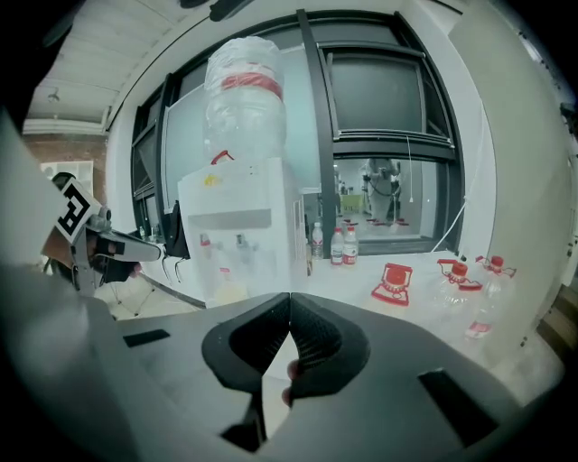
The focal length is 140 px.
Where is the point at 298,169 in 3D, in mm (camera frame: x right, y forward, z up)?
(57, 828, 360)

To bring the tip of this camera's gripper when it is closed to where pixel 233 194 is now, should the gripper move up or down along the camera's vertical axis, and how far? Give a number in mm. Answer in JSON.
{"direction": "up", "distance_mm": 117}

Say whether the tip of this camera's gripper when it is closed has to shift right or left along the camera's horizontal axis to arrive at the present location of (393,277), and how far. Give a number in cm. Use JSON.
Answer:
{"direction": "right", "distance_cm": 34.7}

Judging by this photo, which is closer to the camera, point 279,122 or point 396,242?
point 279,122

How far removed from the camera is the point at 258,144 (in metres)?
0.305

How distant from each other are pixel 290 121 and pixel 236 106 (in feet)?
2.191

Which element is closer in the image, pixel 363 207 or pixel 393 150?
pixel 393 150

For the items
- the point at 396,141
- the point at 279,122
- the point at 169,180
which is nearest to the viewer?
the point at 279,122

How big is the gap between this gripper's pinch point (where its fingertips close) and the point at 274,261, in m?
0.211

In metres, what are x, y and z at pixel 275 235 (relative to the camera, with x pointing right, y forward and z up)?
(-0.029, 0.273, -0.019)

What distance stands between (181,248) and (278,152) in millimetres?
1078

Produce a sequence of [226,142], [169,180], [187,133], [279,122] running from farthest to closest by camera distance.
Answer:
[169,180] → [187,133] → [279,122] → [226,142]

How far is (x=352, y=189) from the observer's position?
0.890 meters

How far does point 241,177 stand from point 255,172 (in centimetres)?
3.0

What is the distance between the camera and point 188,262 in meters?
0.872

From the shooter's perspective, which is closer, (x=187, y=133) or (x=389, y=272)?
(x=389, y=272)

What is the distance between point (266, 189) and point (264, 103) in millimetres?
249

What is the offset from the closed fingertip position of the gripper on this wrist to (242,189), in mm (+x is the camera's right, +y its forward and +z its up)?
(-86, 151, 126)

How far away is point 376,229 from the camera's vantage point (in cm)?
91.5

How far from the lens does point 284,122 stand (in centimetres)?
37.0

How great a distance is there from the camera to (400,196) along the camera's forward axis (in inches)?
32.47

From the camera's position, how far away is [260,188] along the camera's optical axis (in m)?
0.251

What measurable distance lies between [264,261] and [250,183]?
182mm

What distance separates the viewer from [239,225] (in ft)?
1.042

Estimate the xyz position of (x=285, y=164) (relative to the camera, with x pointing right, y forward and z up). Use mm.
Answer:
(-8, 266, 126)

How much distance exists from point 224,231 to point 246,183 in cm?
15.1

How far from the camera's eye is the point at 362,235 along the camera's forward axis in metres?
0.949
